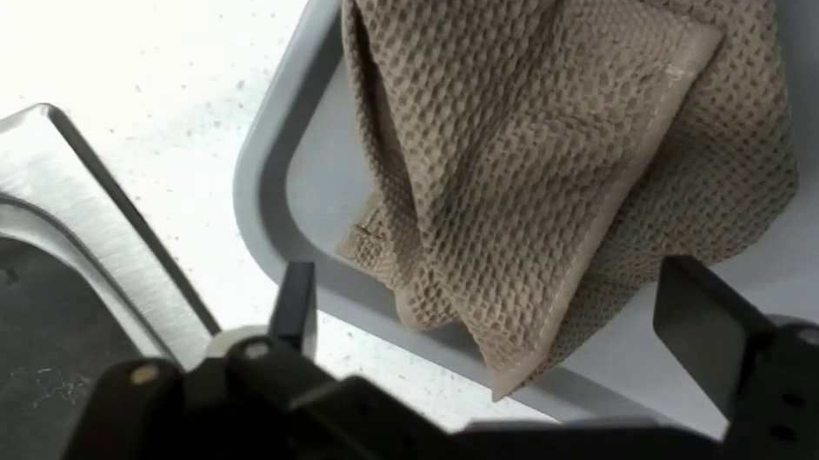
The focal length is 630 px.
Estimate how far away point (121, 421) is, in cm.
9.4
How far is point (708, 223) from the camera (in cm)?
22.9
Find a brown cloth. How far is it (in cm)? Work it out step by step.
Location: (564, 62)
Edges: (364, 150), (793, 156)
Span in pixels = √((793 - 364)² + (156 - 150)²) = 429 px
True span ≈ 13.9 cm
Distance = focal length · true span / span in pixels = 630 · 13.9 / 429 = 20.4 cm
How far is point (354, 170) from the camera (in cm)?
27.6
